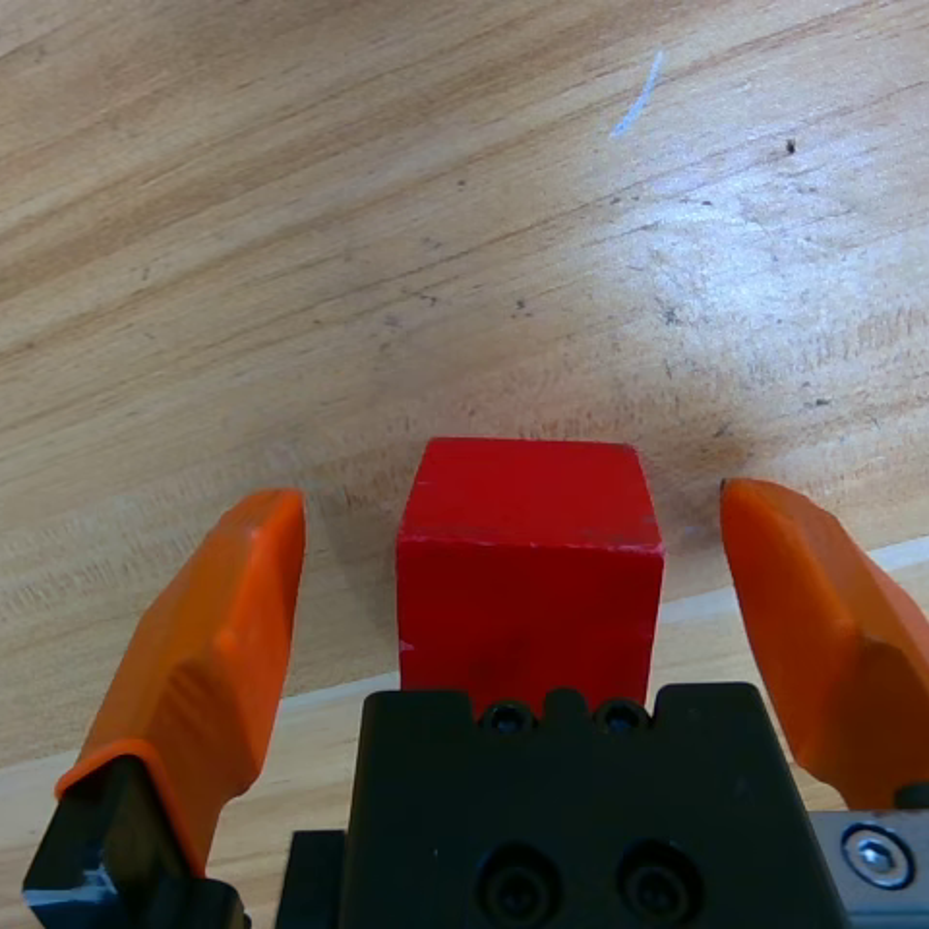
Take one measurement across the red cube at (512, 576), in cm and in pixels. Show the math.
Actual size ≈ 3.8 cm
Edges: (397, 576), (660, 576)
Apparent size = 660 - 397 = 263 px
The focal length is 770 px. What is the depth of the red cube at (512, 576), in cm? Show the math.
Distance = focal length × actual size / apparent size = 770 × 3.8 / 263 = 11.1 cm
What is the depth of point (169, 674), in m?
0.091
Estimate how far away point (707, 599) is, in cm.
16.1
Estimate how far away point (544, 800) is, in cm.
7.0
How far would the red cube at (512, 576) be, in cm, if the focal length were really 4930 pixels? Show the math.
Distance = focal length × actual size / apparent size = 4930 × 3.8 / 263 = 71.2 cm
